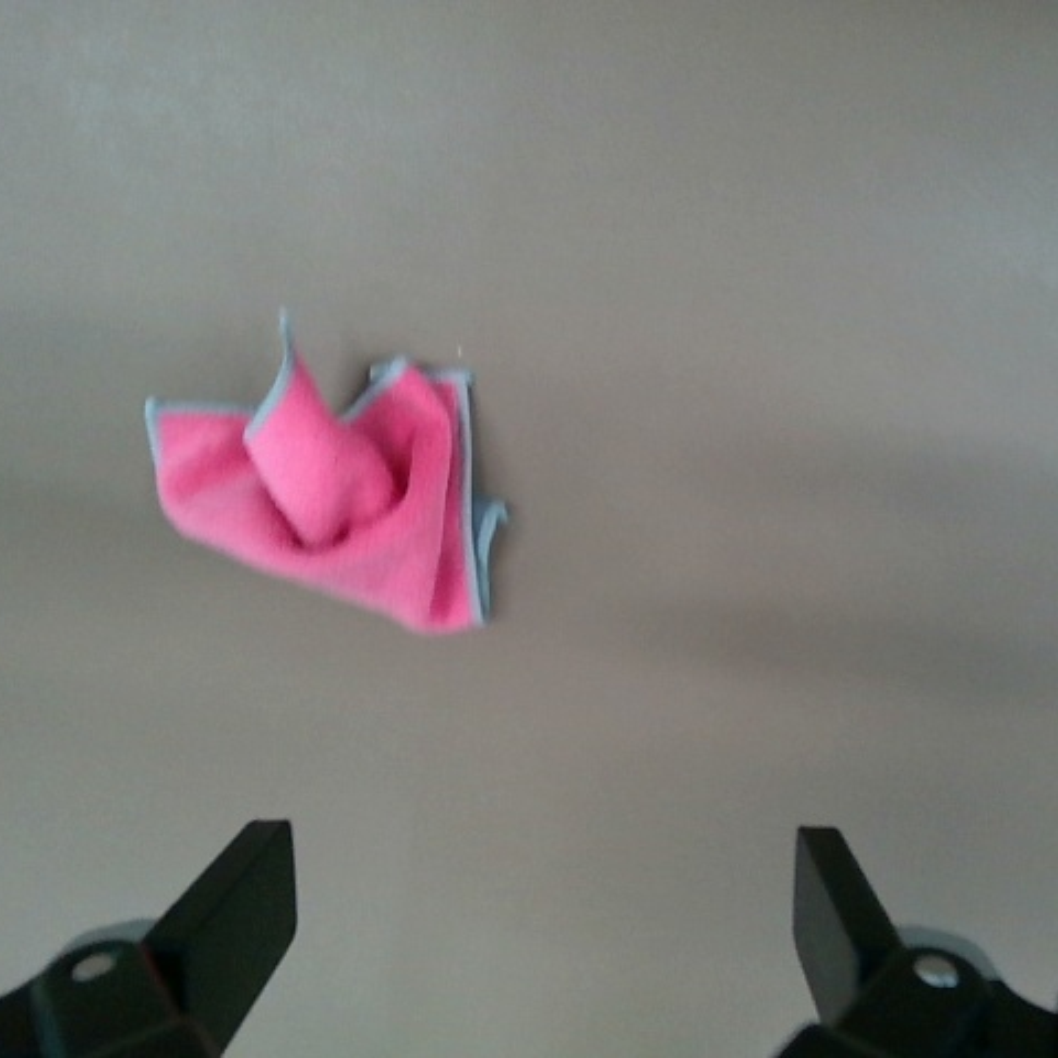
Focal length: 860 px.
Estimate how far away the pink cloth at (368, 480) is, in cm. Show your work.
Actual span ≈ 19.1 cm
Edges: (146, 415), (504, 520)
Apparent span = sqrt((504 - 146)^2 + (520 - 415)^2) = 373 px
Distance = focal length * actual span / apparent span = 860 * 19.1 / 373 = 44.0 cm
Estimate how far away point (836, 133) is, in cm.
39.8
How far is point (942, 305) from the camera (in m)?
0.42
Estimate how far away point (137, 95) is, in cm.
39.2
